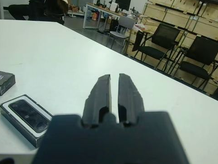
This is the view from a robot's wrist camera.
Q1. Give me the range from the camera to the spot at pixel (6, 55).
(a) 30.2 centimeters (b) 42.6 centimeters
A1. b

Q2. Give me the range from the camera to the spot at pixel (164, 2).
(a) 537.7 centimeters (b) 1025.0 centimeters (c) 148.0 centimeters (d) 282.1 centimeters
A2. d

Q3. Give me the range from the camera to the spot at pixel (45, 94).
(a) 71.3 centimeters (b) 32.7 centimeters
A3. b

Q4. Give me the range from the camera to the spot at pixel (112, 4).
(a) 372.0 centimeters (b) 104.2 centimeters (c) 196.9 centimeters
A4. a

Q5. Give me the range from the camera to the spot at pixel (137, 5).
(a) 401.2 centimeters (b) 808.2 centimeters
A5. a

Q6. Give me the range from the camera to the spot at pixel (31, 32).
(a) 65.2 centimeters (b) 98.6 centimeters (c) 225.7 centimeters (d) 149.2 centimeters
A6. a

